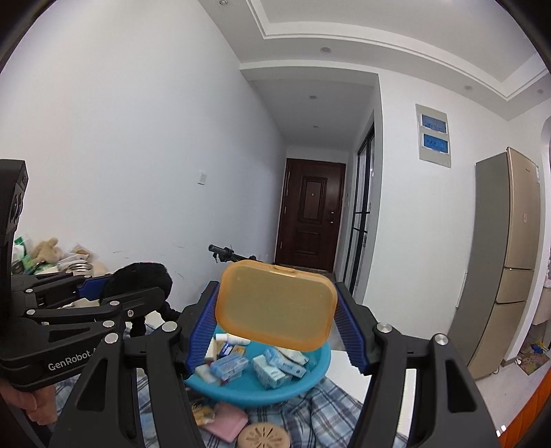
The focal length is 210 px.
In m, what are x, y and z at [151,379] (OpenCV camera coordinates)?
(-0.039, 0.047, 0.046)

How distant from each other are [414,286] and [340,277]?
199.0cm

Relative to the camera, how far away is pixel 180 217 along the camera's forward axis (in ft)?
4.042

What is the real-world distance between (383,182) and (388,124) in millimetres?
470

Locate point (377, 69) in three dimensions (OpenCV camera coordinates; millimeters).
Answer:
(882, -1380, 1255)

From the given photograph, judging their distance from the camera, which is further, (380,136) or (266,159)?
(266,159)

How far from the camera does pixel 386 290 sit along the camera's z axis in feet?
4.578

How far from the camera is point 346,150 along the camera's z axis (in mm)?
3710

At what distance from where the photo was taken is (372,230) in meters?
1.510

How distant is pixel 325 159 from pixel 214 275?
3201 mm

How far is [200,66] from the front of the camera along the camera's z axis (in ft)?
3.340

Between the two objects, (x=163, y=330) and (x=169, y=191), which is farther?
(x=169, y=191)

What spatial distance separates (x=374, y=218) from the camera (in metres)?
1.483

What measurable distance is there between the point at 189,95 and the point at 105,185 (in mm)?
759

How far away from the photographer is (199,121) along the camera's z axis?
47.54 inches

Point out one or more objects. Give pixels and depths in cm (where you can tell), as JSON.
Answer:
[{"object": "orange plastic case", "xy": [275, 306], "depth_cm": 9.8}, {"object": "round tan disc", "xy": [265, 436]}]

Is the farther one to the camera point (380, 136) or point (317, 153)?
point (317, 153)

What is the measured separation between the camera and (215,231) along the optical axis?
1728mm
